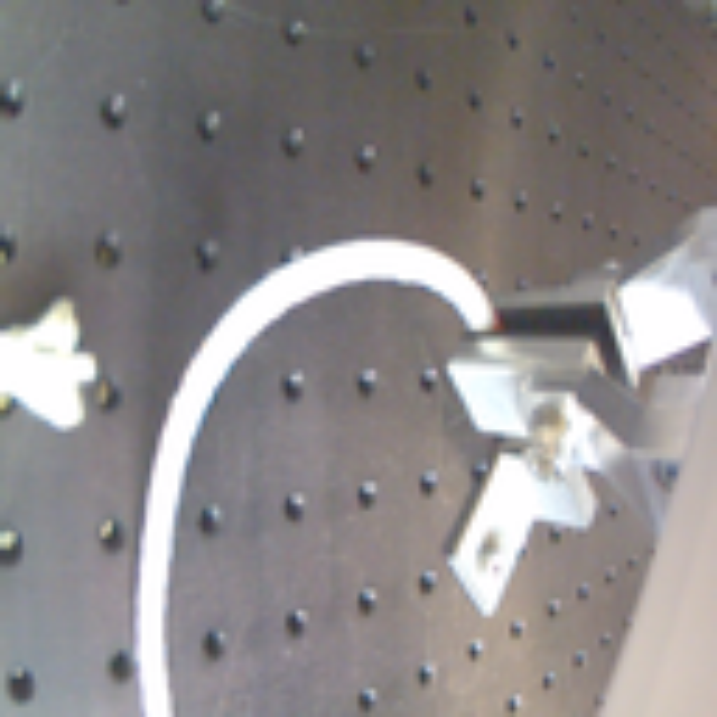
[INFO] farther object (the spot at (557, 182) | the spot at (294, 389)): spot at (557, 182)
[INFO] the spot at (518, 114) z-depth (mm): 223
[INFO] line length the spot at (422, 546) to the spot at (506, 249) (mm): 88
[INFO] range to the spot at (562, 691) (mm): 241
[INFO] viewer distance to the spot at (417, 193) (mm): 188
